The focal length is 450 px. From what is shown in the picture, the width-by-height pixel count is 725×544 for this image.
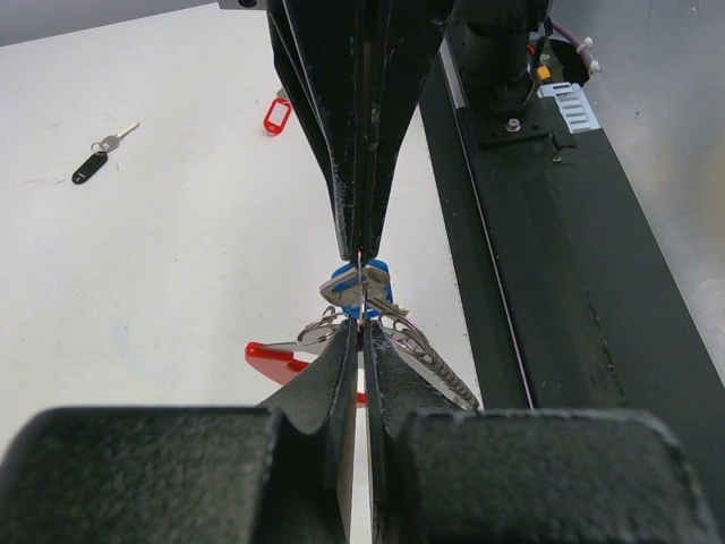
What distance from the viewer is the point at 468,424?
33mm

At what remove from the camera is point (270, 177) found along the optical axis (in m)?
0.457

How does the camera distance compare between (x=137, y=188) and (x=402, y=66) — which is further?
(x=137, y=188)

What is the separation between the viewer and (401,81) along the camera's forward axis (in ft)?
0.370

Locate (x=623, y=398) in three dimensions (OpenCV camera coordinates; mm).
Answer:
(182, 84, 310)

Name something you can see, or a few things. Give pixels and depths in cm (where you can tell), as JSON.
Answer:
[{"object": "chain", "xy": [440, 365]}, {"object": "red oblong tag", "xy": [276, 116], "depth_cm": 48.8}, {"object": "blue-headed key", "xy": [360, 283], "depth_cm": 15.5}]

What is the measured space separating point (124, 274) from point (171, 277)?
0.169 feet

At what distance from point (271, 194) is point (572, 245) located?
28.4 centimetres

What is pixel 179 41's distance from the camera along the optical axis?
58.9cm

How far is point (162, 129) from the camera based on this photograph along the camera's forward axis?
51.4 cm

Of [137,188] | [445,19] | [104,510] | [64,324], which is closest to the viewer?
[104,510]

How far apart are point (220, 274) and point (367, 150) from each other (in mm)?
320

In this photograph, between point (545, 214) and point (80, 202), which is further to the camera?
point (80, 202)

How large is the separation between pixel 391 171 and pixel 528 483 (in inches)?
4.28

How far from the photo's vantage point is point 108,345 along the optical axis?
39.5 cm

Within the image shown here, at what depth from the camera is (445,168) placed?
1.428 feet

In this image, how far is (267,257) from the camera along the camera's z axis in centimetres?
41.2

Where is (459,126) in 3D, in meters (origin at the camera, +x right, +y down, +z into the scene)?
(0.096, -0.156, 0.453)
